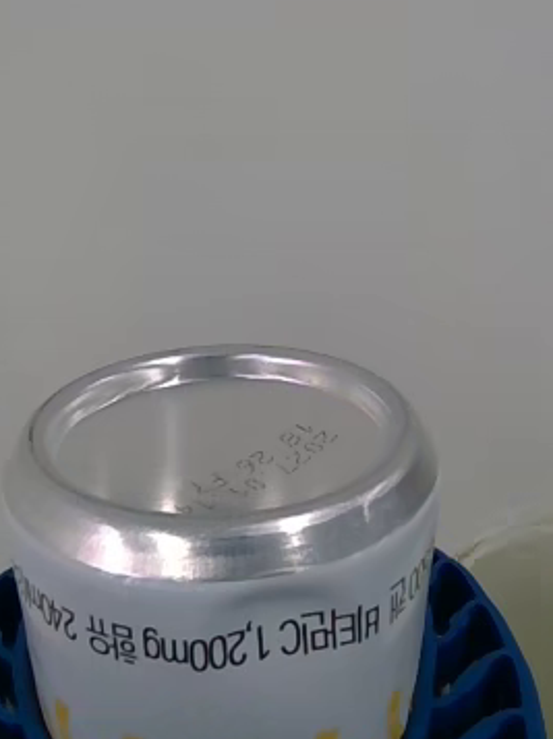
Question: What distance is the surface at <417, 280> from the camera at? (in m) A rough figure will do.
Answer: 0.35 m

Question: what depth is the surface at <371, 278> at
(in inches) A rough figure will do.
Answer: 13 in

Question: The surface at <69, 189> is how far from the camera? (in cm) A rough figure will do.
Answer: 26 cm

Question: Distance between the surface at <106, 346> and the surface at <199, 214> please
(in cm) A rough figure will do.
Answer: 6 cm

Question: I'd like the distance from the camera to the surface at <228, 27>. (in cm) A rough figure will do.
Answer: 27 cm

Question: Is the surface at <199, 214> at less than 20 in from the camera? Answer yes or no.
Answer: yes

